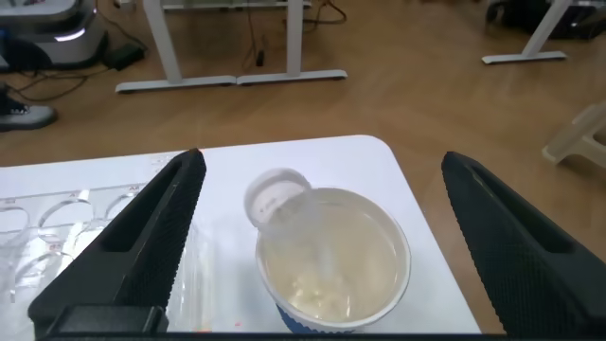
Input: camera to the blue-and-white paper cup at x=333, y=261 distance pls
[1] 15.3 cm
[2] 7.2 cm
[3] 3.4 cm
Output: [1]
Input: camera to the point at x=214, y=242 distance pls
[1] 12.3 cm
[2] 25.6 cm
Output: [2]
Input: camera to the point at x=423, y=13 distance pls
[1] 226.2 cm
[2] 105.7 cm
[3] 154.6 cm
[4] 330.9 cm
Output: [1]
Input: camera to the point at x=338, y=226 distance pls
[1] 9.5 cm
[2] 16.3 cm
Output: [2]
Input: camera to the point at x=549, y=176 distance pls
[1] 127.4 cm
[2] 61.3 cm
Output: [1]
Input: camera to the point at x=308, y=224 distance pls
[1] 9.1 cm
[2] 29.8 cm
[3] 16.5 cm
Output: [3]
